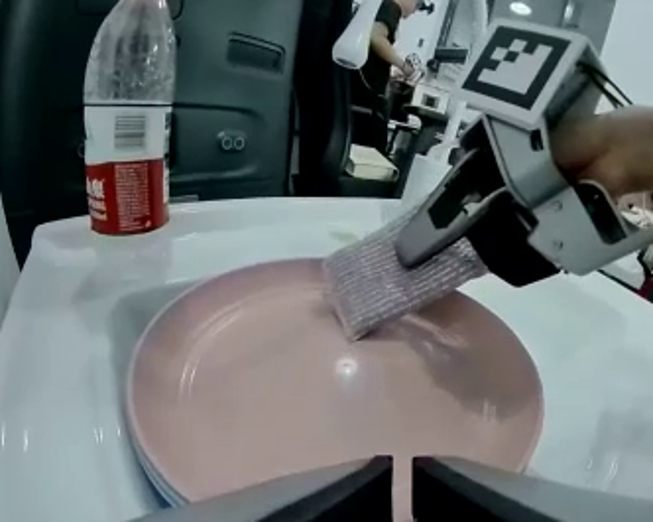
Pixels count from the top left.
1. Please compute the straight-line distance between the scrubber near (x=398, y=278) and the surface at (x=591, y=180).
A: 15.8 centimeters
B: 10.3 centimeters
A
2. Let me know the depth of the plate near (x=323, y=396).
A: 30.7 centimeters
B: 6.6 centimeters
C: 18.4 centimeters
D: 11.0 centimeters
C
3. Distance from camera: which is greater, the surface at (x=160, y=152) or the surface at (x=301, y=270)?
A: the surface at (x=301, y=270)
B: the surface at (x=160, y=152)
A
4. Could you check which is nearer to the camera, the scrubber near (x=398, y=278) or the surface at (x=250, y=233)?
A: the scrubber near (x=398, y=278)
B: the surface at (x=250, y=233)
A
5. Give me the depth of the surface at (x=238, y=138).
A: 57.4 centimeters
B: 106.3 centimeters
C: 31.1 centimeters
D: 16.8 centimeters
A
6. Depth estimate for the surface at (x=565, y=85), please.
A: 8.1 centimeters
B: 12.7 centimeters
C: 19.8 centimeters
B
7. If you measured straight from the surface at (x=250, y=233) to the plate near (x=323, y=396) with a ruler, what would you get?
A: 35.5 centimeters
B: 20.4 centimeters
B
